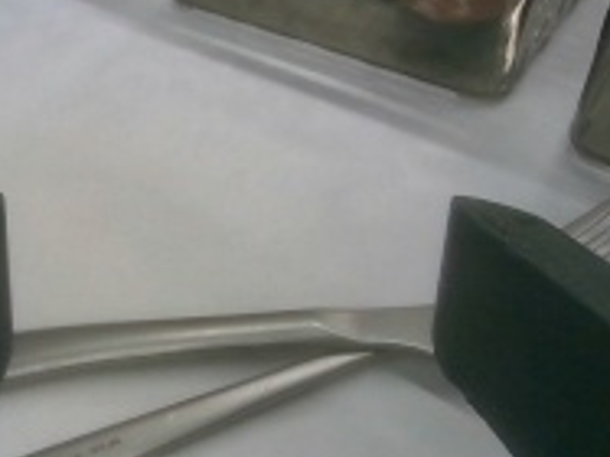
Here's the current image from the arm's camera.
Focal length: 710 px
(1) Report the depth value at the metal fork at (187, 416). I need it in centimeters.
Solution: 18.8cm
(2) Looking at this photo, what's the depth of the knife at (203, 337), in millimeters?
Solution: 201mm
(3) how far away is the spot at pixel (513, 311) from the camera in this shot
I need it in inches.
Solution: 3.5in
